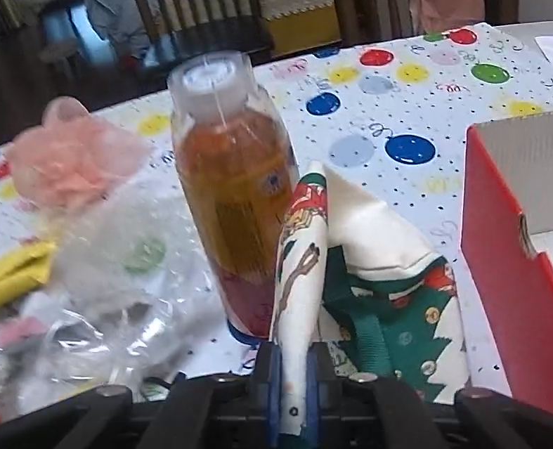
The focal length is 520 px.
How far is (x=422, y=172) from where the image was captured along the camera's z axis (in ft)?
1.488

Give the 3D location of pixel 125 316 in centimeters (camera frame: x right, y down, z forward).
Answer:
(-10.9, 6.6, 36.2)

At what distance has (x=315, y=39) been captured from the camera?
198.5 centimetres

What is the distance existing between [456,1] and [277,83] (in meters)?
0.645

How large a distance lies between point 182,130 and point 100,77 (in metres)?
2.820

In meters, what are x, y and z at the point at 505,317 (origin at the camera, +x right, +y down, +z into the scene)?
(0.135, 0.055, 0.286)

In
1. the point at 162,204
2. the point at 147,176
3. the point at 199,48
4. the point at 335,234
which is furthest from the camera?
the point at 199,48

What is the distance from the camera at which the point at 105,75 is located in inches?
110.27

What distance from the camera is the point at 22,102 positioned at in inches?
110.91

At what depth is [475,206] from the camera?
0.321m

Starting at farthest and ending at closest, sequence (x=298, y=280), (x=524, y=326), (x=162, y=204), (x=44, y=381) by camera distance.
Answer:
1. (x=162, y=204)
2. (x=44, y=381)
3. (x=524, y=326)
4. (x=298, y=280)

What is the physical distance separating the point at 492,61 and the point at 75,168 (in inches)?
19.45

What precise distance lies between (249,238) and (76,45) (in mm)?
3157

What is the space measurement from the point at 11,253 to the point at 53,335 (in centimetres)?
8.3

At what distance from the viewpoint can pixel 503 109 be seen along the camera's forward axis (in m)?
0.504

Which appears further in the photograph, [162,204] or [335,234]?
[162,204]

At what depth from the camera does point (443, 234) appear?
1.294 feet

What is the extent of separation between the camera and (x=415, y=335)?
0.157 m

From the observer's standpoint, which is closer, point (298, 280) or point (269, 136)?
point (298, 280)

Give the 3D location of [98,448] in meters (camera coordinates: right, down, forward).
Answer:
(-0.026, 0.032, 0.068)

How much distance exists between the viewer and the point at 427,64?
59.8 centimetres

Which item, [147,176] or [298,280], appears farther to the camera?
[147,176]

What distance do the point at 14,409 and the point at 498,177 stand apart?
1.214ft
